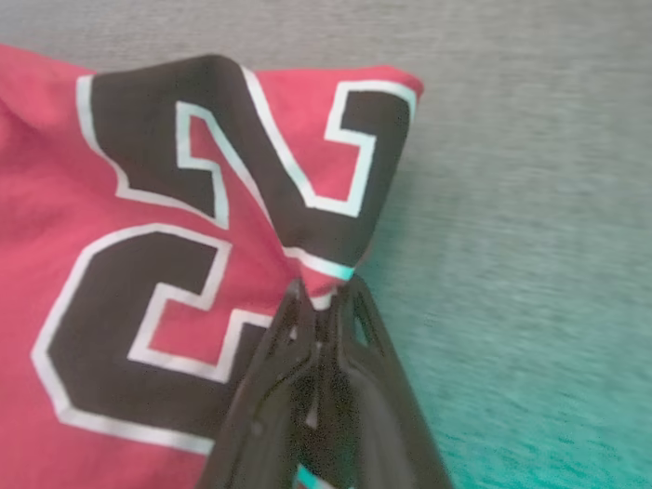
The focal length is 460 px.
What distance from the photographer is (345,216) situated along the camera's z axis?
3.43 inches

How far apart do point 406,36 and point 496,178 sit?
49mm

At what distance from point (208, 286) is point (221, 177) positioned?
0.02 metres

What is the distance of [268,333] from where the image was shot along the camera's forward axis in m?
0.08

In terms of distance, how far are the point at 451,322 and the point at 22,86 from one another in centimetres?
10.4

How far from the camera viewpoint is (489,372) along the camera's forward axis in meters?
0.09

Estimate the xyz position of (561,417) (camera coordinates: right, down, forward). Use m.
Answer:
(0.046, 0.034, 0.088)

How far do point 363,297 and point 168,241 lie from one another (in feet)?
0.14

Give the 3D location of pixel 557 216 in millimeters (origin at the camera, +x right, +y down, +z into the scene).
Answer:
(50, -6, 100)

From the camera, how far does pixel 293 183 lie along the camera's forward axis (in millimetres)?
90

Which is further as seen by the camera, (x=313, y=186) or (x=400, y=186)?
(x=400, y=186)

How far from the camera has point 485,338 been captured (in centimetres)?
9.6

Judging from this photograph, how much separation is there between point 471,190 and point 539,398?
0.05 m

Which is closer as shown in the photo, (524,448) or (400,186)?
(524,448)

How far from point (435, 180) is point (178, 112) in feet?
0.20

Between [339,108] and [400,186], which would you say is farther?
[400,186]

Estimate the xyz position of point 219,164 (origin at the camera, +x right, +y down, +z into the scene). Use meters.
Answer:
(-0.023, -0.017, 0.098)

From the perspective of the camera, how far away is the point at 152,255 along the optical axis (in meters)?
0.09

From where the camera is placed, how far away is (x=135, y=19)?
0.16 metres

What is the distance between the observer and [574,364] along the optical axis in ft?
0.30

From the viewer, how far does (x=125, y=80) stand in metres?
0.09
